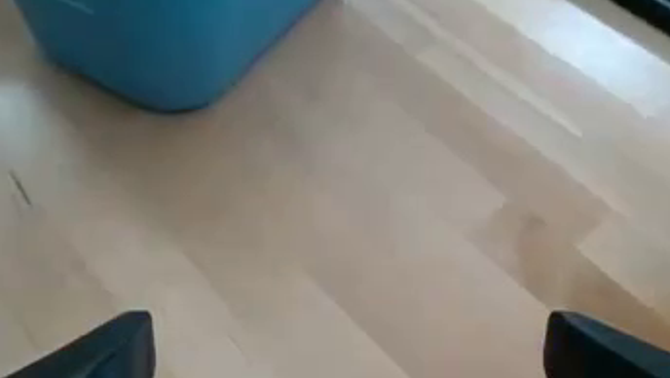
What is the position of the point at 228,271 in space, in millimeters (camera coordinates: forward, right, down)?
(360, -62, 48)

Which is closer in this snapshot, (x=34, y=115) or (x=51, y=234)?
(x=51, y=234)

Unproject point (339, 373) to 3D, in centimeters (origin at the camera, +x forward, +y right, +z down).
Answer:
(33.0, 0.2, 9.8)

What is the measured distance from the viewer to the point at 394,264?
0.376m

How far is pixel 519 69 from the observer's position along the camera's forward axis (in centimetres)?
49.6

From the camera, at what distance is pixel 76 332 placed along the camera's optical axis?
327mm

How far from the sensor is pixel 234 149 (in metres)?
0.418

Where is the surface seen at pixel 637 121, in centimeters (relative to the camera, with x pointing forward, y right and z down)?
(47.3, 22.0, -4.8)

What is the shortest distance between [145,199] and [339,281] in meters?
0.130

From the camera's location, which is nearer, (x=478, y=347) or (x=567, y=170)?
(x=478, y=347)

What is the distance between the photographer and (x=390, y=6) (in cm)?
52.5

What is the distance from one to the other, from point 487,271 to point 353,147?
0.122 m

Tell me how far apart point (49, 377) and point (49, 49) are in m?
0.402

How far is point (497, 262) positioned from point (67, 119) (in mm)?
294

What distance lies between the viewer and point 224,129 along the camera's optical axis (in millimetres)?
427

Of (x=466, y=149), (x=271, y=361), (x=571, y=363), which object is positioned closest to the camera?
(x=571, y=363)

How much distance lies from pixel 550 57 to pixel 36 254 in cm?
39.8

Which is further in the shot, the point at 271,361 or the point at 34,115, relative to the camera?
the point at 34,115

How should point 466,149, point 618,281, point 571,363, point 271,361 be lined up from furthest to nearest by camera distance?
point 466,149, point 618,281, point 271,361, point 571,363

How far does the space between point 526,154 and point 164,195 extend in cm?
24.4

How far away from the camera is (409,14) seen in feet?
1.714

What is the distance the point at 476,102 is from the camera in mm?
469

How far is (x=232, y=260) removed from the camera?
1.198 feet
